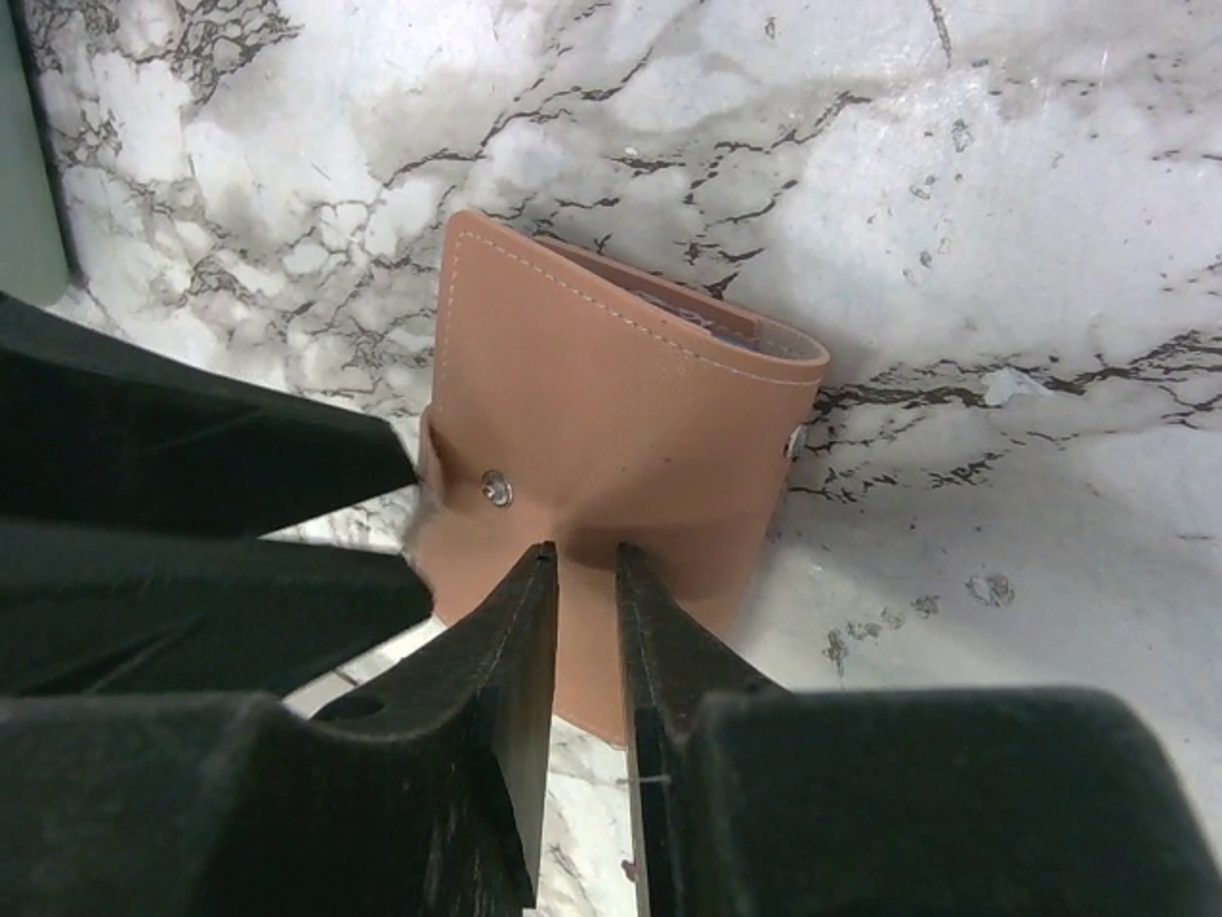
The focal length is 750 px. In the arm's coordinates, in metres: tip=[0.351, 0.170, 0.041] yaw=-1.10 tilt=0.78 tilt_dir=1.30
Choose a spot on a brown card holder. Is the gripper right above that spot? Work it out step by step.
Brown card holder: at (613, 405)
Going straight down, the gripper lands at: (595, 557)
Offset right in the picture ≈ 0.007 m
Offset up in the picture ≈ 0.033 m
Picture right, in the arm's axes = (cos(yaw), sin(yaw)) = (cos(-1.10), sin(-1.10)) = (0.454, -0.891)
Picture up, in the arm's axes = (-sin(yaw), cos(yaw)) = (0.891, 0.454)
Move = offset right × picture right + offset up × picture up = 0.007 × (0.454, -0.891) + 0.033 × (0.891, 0.454) = (0.033, 0.009) m
New position = tip + move = (0.351, 0.170) + (0.033, 0.009) = (0.384, 0.179) m
Distance to move = √(0.033² + 0.009²) = 0.034 m
Lined up (within 0.02 m)? 0.034 ≥ 0.02, so no
